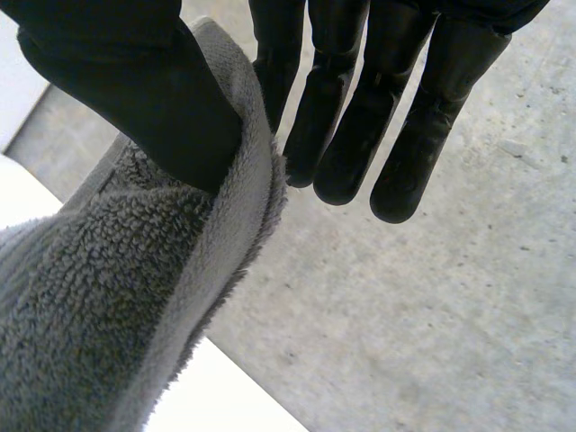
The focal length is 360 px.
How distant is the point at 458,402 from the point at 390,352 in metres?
0.121

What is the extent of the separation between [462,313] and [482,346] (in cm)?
5.6

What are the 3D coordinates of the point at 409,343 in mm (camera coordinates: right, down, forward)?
(201, 209, 566)

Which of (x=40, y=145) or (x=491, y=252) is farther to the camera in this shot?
(x=40, y=145)

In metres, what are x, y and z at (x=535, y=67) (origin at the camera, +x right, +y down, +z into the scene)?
(0.407, -0.236, 0.571)

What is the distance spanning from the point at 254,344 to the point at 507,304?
41.5 centimetres

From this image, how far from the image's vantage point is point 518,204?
0.553 metres

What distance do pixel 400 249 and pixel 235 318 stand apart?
313 millimetres

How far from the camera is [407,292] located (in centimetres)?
57.6

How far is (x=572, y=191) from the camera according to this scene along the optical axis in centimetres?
53.8

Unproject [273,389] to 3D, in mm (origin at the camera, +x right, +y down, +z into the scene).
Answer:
(-20, 304, 608)

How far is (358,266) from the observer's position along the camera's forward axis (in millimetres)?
599

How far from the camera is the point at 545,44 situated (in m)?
0.572

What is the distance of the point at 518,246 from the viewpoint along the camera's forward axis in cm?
54.6

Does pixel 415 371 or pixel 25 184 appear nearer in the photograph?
pixel 415 371

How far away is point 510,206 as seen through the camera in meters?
0.555

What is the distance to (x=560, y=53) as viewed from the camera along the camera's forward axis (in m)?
0.566

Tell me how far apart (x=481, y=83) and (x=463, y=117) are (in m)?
0.065

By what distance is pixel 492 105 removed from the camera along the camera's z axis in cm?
58.0

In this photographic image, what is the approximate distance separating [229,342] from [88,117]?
0.570 m
